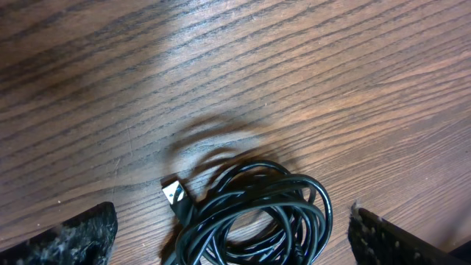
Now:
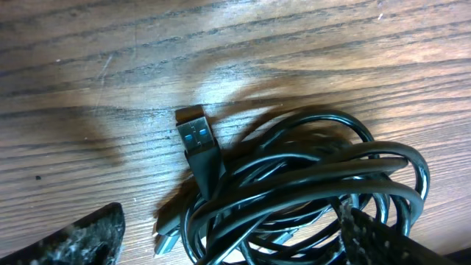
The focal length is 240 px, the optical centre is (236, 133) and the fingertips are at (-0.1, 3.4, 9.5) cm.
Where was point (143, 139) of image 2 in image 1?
[143, 201]
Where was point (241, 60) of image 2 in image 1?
[192, 144]
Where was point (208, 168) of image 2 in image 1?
[186, 211]
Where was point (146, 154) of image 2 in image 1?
[146, 210]
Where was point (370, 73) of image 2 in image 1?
[276, 132]
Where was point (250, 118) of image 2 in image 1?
[208, 174]
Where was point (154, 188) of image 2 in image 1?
[155, 234]
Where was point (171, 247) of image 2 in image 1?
out of view
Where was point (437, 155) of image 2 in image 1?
[362, 171]
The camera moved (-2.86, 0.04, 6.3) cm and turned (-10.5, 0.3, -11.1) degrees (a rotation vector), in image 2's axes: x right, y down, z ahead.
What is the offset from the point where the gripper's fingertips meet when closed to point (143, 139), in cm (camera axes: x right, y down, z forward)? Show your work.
In image 1: (143, 201)
Lens distortion: small
Corrected for the turn = (143, 201) rotated by (10.5, -0.3, 11.1) degrees = (137, 137)
Shift in x = 137 - 143 = -6 px, too small to triangulate
Estimated depth: about 9.8 cm
Right of the camera = (x - centre x) * depth / focal length = (143 - 236) * 9.8 / 240 = -3.8 cm
Down from the camera = (y - centre y) * depth / focal length = (139 - 133) * 9.8 / 240 = 0.2 cm
Offset = (right, down, depth) - fingertips = (-3.8, 0.2, 9.8) - (-0.1, 3.4, 9.5) = (-3.7, -3.2, 0.3) cm
Would the fingertips close on that exact spot? no
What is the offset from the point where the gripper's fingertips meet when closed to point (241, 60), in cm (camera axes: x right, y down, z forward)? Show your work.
In image 1: (192, 144)
Lens distortion: small
Corrected for the turn = (192, 144) rotated by (10.5, -0.3, 11.1) degrees = (193, 91)
Shift in x = 193 - 241 = -48 px
Pixels from centre = 193 - 236 = -43 px
Depth = (focal length * move right - pixels from centre * move ahead) / shift = (240 * (-2.86) - (-43) * 6.3) / (-48) = (-686.4 - (-270.9)) / (-48) = -415.5 / (-48) = 8.7 cm
Right of the camera = (x - centre x) * depth / focal length = (241 - 236) * 8.7 / 240 = 0.2 cm
Down from the camera = (y - centre y) * depth / focal length = (60 - 133) * 8.7 / 240 = -2.6 cm
Offset = (right, down, depth) - fingertips = (0.2, -2.6, 8.7) - (-0.1, 3.4, 9.5) = (0.3, -6.0, -0.8) cm
Would the fingertips close on that exact spot? no
